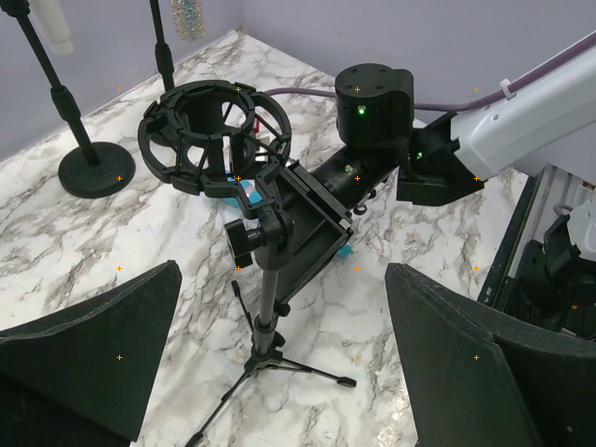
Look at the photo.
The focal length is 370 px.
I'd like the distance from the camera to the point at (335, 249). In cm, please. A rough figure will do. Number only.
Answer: 32
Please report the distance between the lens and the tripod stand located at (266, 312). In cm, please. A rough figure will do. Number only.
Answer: 29
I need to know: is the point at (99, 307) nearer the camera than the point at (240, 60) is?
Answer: yes
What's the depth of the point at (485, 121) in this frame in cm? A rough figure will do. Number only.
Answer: 31
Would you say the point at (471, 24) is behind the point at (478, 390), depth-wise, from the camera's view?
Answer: yes
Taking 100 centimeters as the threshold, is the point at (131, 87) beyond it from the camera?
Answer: no
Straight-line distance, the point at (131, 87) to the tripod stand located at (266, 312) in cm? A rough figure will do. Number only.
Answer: 61
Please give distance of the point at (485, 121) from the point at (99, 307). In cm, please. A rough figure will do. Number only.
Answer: 32
